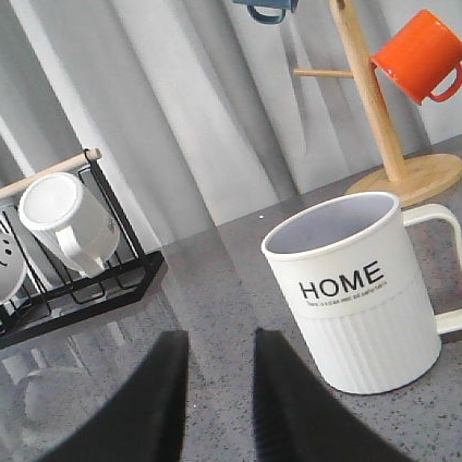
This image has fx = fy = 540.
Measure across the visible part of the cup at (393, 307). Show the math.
Physical size ≈ 11.6 cm
Endpoints: (341, 197), (425, 373)
Size in pixels = sqrt((425 - 341)^2 + (373 - 197)^2) = 195 px
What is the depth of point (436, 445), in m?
0.261
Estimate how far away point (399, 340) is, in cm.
29.8
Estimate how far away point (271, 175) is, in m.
0.783
